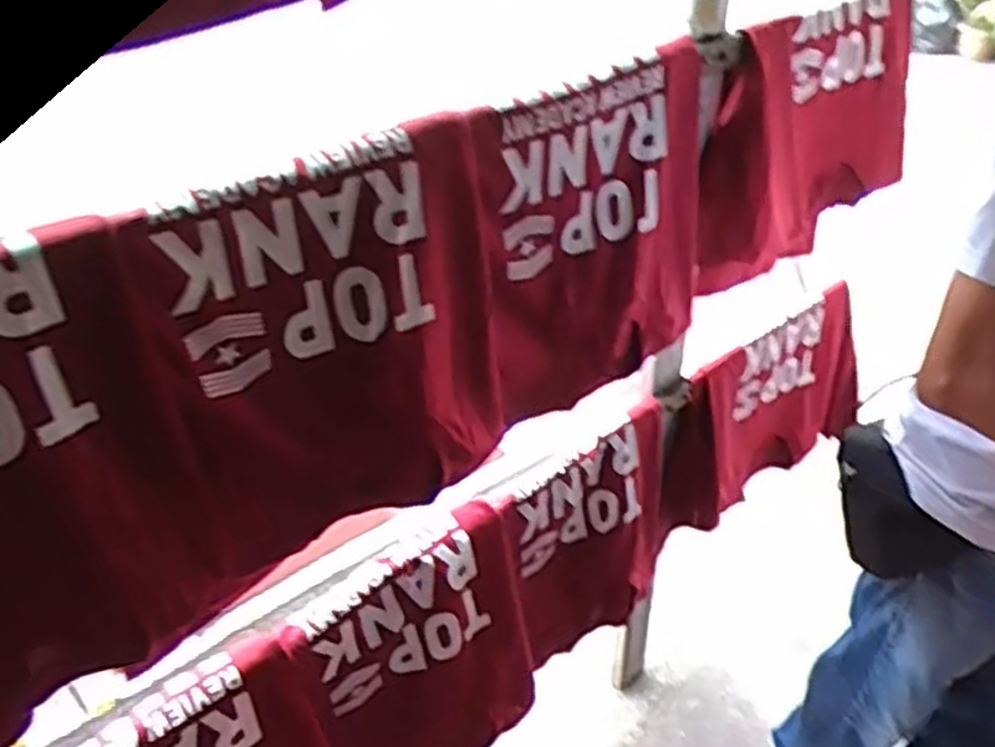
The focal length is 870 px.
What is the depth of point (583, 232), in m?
0.951
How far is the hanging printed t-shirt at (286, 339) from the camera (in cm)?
79.8
